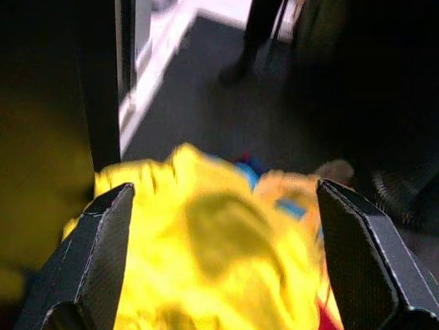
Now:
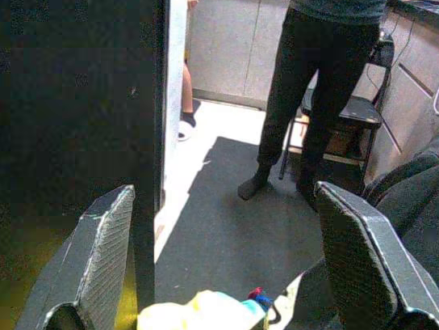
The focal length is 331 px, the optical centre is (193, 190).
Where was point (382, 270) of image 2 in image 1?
on the gripper
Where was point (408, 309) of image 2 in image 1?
on the gripper
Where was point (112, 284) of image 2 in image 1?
on the gripper
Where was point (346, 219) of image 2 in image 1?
on the gripper
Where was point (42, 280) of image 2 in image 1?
on the gripper
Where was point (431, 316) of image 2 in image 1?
on the gripper
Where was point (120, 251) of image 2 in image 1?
on the gripper
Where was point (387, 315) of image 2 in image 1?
on the gripper
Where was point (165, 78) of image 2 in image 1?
out of view
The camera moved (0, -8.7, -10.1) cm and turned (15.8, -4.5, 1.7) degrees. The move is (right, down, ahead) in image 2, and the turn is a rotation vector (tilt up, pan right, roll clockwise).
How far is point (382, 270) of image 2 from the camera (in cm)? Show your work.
In image 1: it moves with the camera, so can't triangulate
Depth ≈ 7.0 cm
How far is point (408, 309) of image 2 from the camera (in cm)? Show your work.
In image 1: it moves with the camera, so can't triangulate
Depth ≈ 6.3 cm
